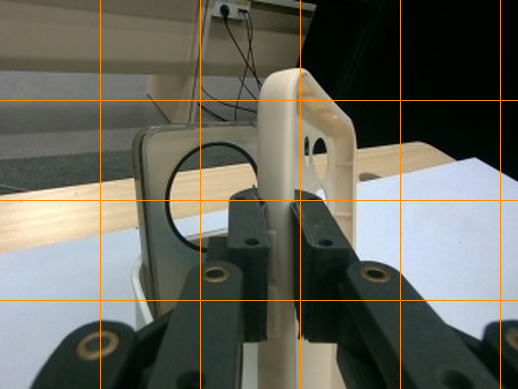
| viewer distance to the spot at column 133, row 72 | 145.7 centimetres. |
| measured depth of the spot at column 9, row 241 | 28.2 centimetres. |
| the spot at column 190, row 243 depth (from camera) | 16.3 centimetres. |
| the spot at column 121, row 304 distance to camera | 24.2 centimetres. |
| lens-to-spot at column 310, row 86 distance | 15.0 centimetres. |
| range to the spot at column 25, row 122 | 157.4 centimetres. |
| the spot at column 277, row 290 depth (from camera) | 10.4 centimetres. |
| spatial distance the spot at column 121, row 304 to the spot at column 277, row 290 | 17.8 centimetres. |
